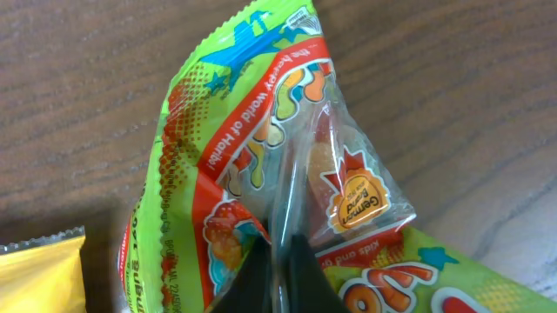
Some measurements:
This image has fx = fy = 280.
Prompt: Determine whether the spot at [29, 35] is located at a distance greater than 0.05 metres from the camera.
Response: yep

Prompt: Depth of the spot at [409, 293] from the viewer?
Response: 0.092 metres

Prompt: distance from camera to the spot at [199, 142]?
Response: 0.094 metres

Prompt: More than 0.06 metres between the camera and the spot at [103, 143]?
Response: yep

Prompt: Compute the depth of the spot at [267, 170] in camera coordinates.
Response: 0.097 metres

